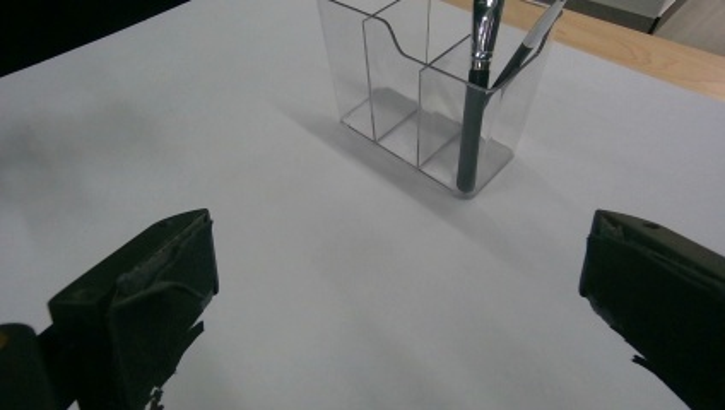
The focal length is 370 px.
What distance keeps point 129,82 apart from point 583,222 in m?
0.413

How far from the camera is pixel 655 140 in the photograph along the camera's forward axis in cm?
25.8

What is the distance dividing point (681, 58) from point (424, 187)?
0.959 ft

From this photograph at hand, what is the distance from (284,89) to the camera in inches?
13.20

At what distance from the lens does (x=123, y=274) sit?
0.061 m

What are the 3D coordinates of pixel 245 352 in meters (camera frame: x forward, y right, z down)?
(0.199, -0.062, 0.079)

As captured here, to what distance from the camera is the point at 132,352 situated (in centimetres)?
6.0

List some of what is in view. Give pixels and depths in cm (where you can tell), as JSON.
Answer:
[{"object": "thin pen", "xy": [532, 41], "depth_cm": 17.9}, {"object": "dark brush", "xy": [474, 103], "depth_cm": 18.2}, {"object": "clear acrylic organizer", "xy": [407, 81]}]

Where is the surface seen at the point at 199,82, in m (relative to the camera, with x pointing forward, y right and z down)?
(0.354, -0.155, -0.118)

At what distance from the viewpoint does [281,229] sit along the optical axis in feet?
0.799

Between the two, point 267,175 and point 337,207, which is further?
point 267,175

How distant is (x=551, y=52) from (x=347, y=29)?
0.701 feet

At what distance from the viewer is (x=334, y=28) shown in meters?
0.226

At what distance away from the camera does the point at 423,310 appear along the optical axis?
0.202m

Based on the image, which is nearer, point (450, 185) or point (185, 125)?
point (450, 185)

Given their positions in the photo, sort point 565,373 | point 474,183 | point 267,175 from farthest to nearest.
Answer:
point 267,175 → point 474,183 → point 565,373

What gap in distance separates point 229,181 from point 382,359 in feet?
0.549

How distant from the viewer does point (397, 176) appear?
0.261 metres
